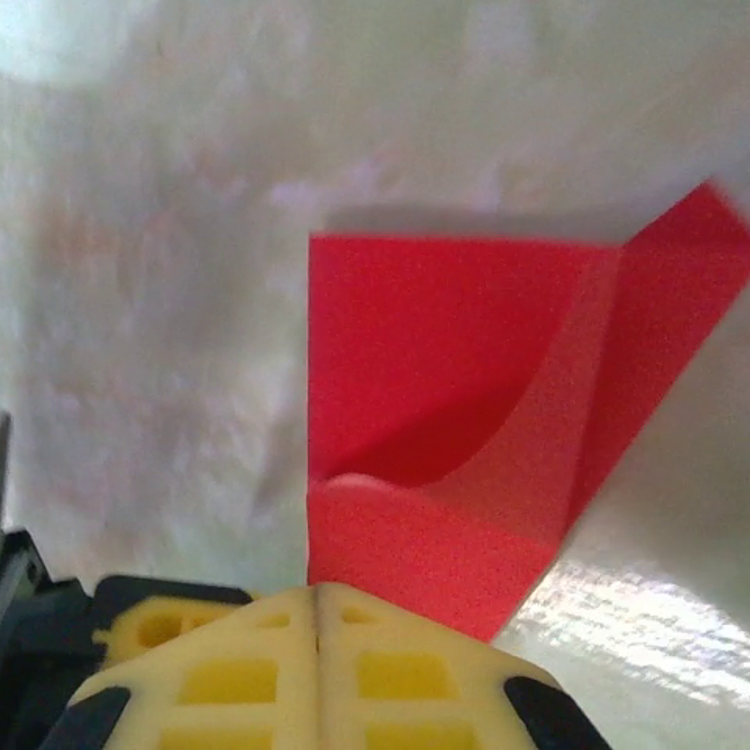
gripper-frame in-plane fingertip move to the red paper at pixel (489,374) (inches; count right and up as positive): [1.3, 0.9]
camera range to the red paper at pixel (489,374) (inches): 4.6
